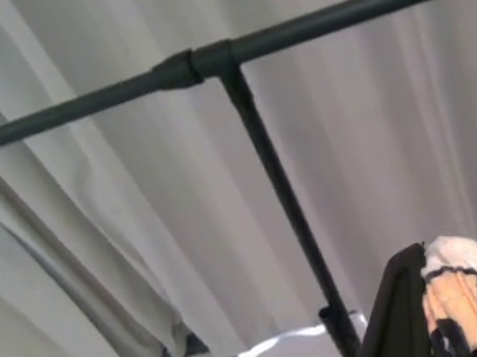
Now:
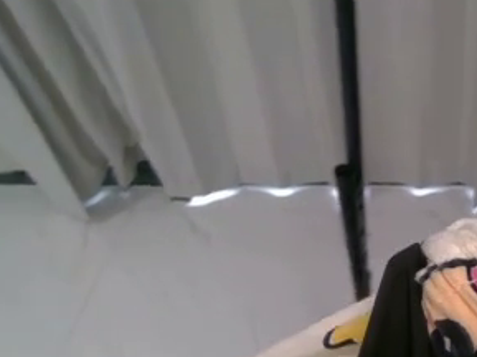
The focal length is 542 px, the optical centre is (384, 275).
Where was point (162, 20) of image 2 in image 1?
[180, 216]
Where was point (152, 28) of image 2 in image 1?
[173, 224]
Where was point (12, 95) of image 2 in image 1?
[73, 308]
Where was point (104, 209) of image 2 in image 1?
out of view
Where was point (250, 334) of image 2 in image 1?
out of view
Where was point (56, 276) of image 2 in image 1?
out of view
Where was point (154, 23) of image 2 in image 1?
[174, 220]
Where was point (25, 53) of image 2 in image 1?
[78, 272]
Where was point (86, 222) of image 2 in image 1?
out of view
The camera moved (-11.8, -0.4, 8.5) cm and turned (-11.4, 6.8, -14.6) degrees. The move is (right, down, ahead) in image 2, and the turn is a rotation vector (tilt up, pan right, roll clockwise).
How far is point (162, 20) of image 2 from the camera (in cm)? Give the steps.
Match in image 1: (180, 216)
Lens distortion: small
Corrected for the turn = (180, 216) rotated by (11.4, -6.8, 14.6) degrees = (129, 33)
Parallax in x = 129 - 162 = -33 px
Pixels from centre = 129 - 384 = -255 px
Depth = (focal length · move right - pixels from centre · move ahead) / parallax = (542 · (-11.8) - (-255) · 8.5) / (-33) = (-6395.6 - (-2167.5)) / (-33) = -4228.1 / (-33) = 128.1 cm
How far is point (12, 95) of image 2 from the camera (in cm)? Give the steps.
Match in image 1: (73, 308)
Lens distortion: too large to triangulate
Depth by eye ≈ 137.1 cm
